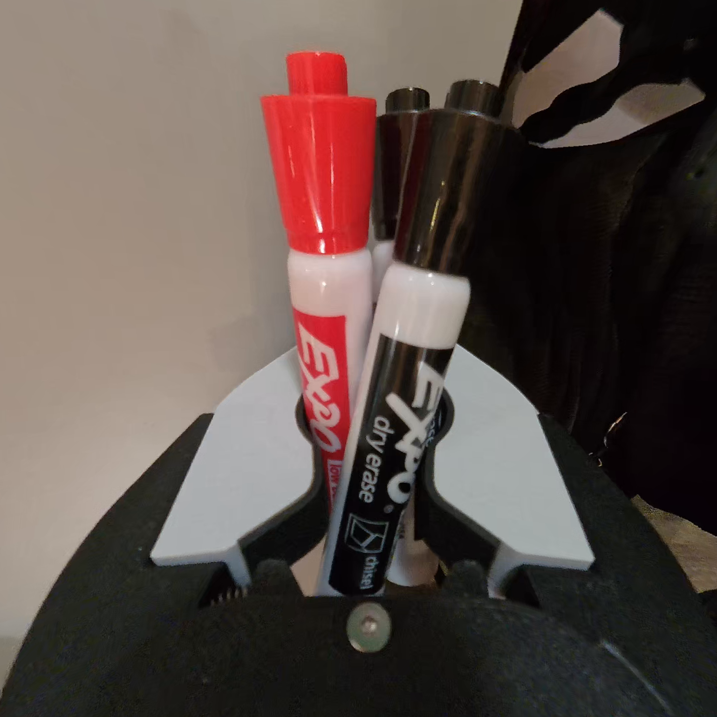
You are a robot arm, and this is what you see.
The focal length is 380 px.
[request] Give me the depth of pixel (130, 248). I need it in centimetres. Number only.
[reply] 13.1
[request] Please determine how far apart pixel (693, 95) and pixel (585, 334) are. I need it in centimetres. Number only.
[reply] 11.6
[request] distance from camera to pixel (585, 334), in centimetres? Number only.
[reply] 21.8
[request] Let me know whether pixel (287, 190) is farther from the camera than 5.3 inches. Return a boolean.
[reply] False
